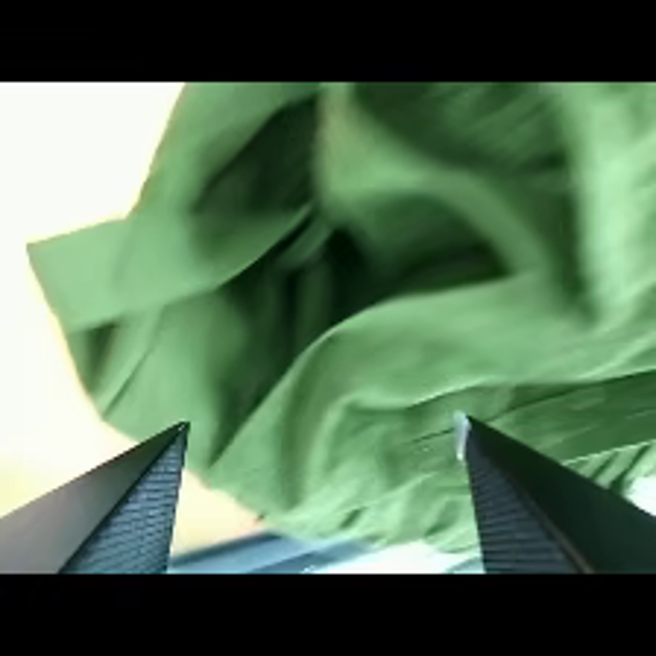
<question>Could you estimate how far the spot at pixel (x=112, y=426) is from the camera?</question>
<answer>0.231 m</answer>
<question>Quick check: how far is the spot at pixel (x=200, y=226) from the spot at pixel (x=24, y=308)?</question>
<answer>0.062 m</answer>
<question>The spot at pixel (x=200, y=226) — depth?</question>
<answer>0.214 m</answer>
<question>Distance of the spot at pixel (x=62, y=367) from the lens?</question>
<answer>0.235 m</answer>
